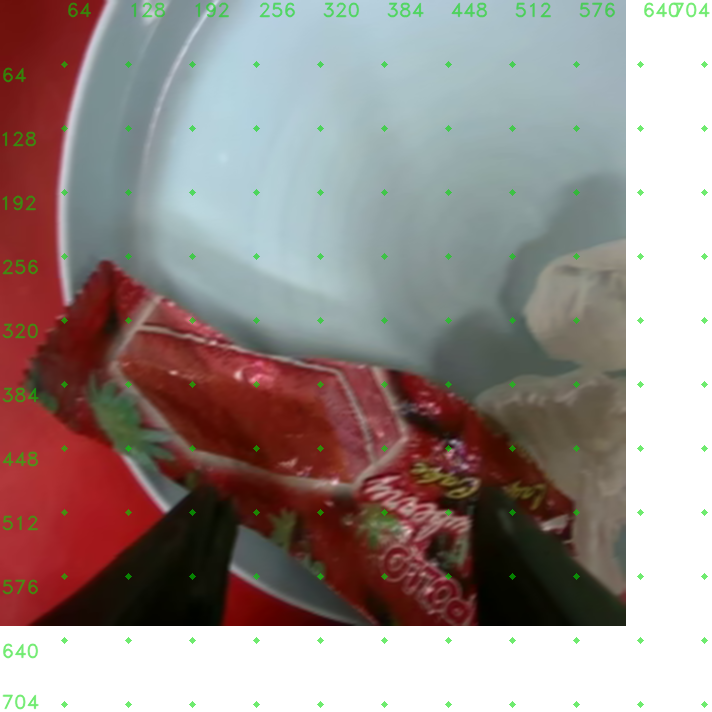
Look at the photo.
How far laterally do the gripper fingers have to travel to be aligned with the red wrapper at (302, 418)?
left by 0.9 cm
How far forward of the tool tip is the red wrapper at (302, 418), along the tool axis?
1.8 cm
